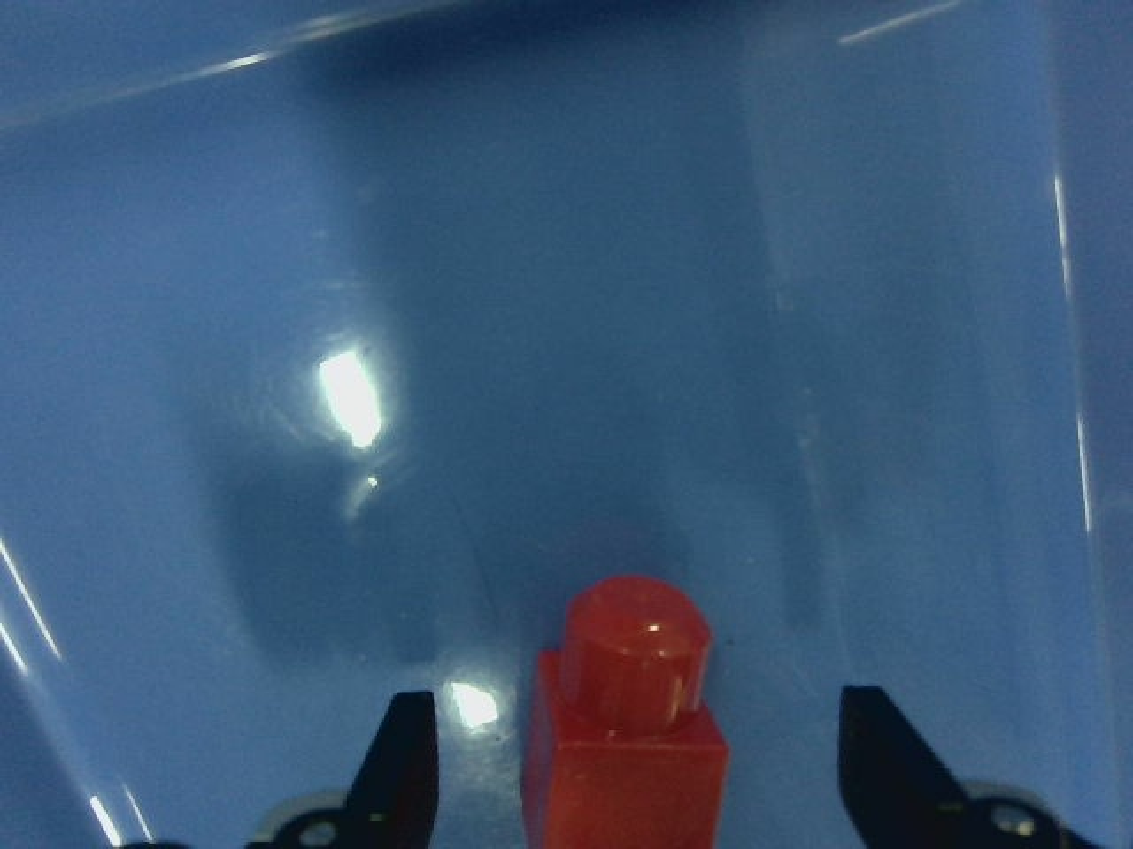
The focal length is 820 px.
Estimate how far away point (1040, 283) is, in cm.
16.5
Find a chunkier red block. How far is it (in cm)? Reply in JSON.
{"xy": [627, 750], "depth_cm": 14.5}
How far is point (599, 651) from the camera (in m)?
0.148
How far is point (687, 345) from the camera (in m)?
0.158
